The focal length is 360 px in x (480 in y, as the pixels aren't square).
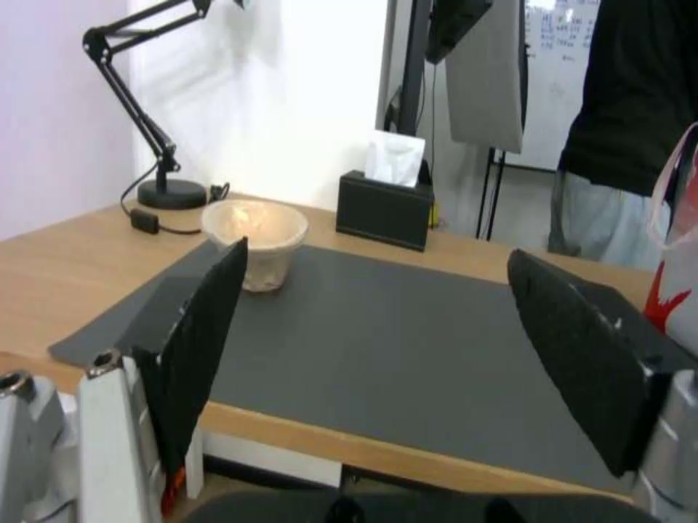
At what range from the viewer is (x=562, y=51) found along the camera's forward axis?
243.8 centimetres

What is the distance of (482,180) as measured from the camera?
295.8cm

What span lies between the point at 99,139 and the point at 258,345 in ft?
2.826

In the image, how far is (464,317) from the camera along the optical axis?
1.732ft

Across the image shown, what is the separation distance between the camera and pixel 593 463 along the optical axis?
0.328m

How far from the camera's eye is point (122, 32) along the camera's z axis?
0.746 meters

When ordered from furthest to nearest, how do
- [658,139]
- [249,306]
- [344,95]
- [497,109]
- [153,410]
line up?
[497,109] > [658,139] > [344,95] > [249,306] > [153,410]

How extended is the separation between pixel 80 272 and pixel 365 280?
1.363 ft

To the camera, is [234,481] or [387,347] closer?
[387,347]

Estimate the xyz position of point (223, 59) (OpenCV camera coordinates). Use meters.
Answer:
(-0.321, -0.398, 0.913)

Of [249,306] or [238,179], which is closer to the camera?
[249,306]

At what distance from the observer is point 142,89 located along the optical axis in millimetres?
961

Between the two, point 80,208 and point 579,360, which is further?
point 80,208

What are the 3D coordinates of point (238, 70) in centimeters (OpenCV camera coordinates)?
(-28.1, -37.8, 91.4)

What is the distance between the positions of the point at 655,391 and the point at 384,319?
0.422 meters

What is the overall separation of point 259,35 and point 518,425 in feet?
2.837

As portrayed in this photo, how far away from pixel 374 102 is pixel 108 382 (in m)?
0.886

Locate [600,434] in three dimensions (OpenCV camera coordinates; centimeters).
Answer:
(6.5, 3.3, 8.9)

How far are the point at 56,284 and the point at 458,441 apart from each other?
509 mm

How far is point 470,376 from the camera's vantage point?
1.353ft

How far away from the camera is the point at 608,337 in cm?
8.7

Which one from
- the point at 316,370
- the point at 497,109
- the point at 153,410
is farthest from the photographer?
the point at 497,109

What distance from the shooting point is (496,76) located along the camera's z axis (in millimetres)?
1737
